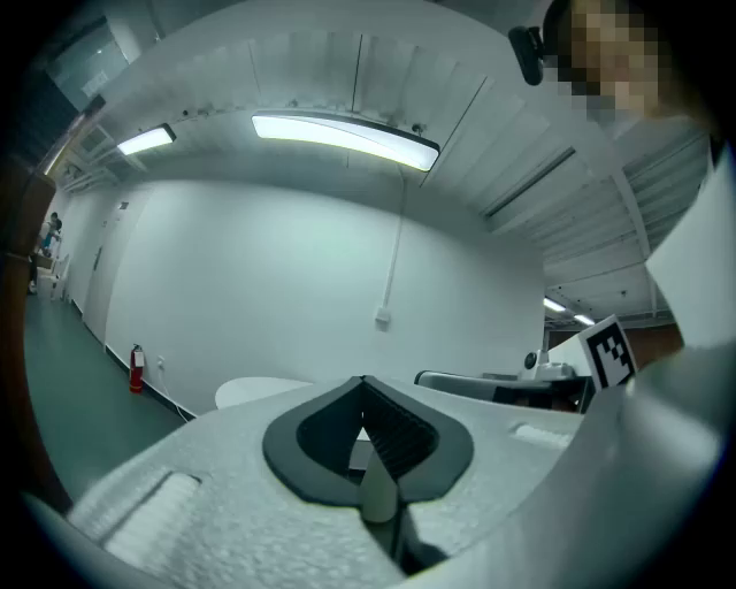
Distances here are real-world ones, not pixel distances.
The distance of pixel <278, 162> from pixel <301, 343> is about 170.9 cm.
Going straight from pixel <301, 333> to pixel <342, 178> covers 132.7 cm.
Looking through the camera, pixel <301, 343> is about 104.2 cm away.
